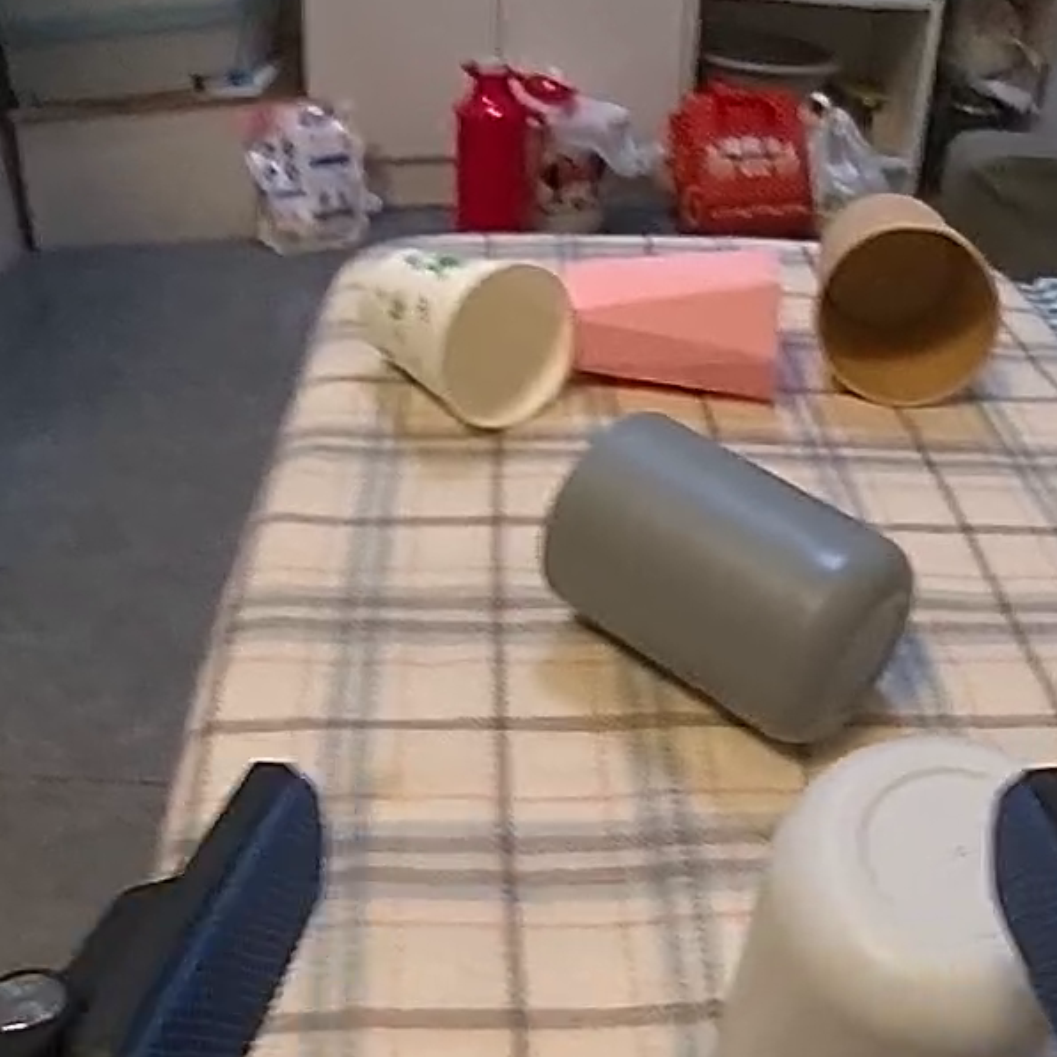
What's the range from the camera to the brown cup at x=907, y=302, in inches? A rough figure will do. 22 inches.
The white cup at x=483, y=334, length end to end, in inches? A rough figure will do. 4 inches.
What's the straight distance from the white cup at x=483, y=334 over to the brown cup at x=907, y=302, in inches? A rough figure will do. 9 inches.
